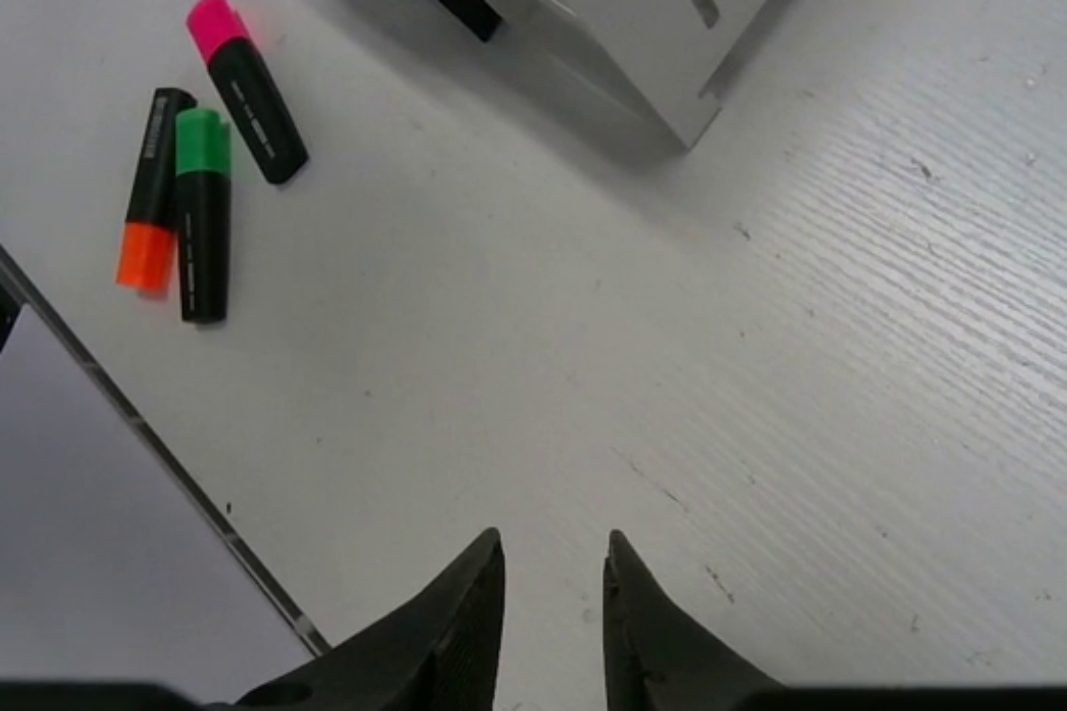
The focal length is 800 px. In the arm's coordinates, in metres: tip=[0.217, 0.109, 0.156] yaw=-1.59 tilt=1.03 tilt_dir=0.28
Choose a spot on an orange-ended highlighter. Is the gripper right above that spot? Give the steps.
Orange-ended highlighter: at (148, 223)
Going straight down, the gripper lands at: (749, 537)
Offset right in the picture ≈ -0.306 m
Offset up in the picture ≈ 0.153 m
Picture right, in the arm's axes = (cos(yaw), sin(yaw)) = (cos(-1.59), sin(-1.59)) = (-0.019, -1.000)
Picture up, in the arm's axes = (-sin(yaw), cos(yaw)) = (1.000, -0.019)
Move = offset right × picture right + offset up × picture up = -0.306 × (-0.019, -1.000) + 0.153 × (1.000, -0.019) = (0.159, 0.303) m
Target = tip + move = (0.217, 0.109) + (0.159, 0.303) = (0.376, 0.412) m
Distance to move = √(0.159² + 0.303²) = 0.342 m
Lined up (within 0.02 m)? 0.342 ≥ 0.02, so no
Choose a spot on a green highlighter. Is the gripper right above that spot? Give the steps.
Green highlighter: at (203, 186)
Going straight down, the gripper lands at: (749, 537)
Offset right in the picture ≈ -0.267 m
Offset up in the picture ≈ 0.167 m
Picture right, in the arm's axes = (cos(yaw), sin(yaw)) = (cos(-1.59), sin(-1.59)) = (-0.019, -1.000)
Picture up, in the arm's axes = (-sin(yaw), cos(yaw)) = (1.000, -0.019)
Move = offset right × picture right + offset up × picture up = -0.267 × (-0.019, -1.000) + 0.167 × (1.000, -0.019) = (0.172, 0.264) m
Target = tip + move = (0.217, 0.109) + (0.172, 0.264) = (0.389, 0.373) m
Distance to move = √(0.172² + 0.264²) = 0.315 m
Lined up (within 0.02 m)? 0.315 ≥ 0.02, so no
